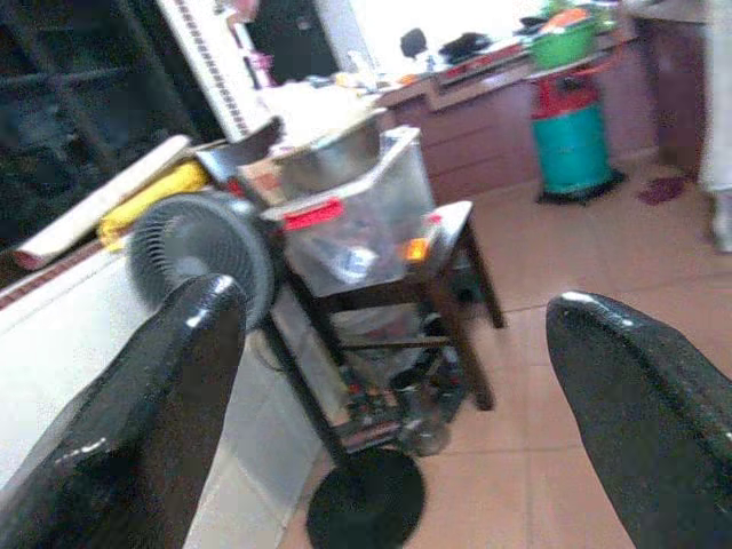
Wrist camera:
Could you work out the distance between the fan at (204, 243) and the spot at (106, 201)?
Approximately 28.9 centimetres.
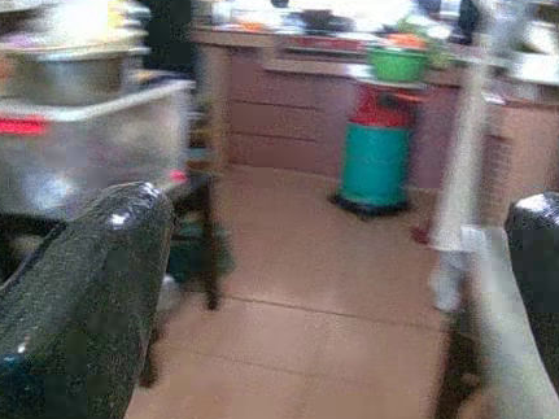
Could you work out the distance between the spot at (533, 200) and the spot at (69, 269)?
Approximately 8.0 centimetres.
